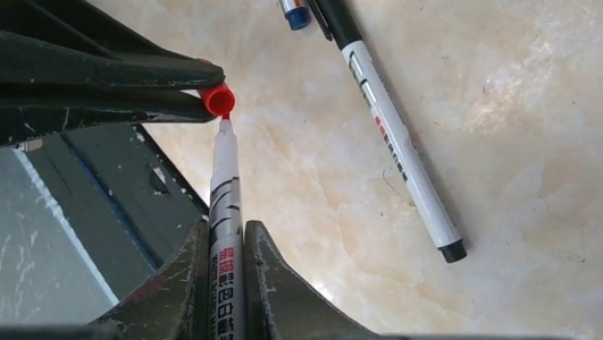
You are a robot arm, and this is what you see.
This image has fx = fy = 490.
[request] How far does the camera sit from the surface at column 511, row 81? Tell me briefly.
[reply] Maybe 0.192 m.
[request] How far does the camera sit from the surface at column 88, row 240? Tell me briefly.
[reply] Maybe 0.357 m.
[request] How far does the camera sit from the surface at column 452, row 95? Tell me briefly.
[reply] Maybe 0.204 m.
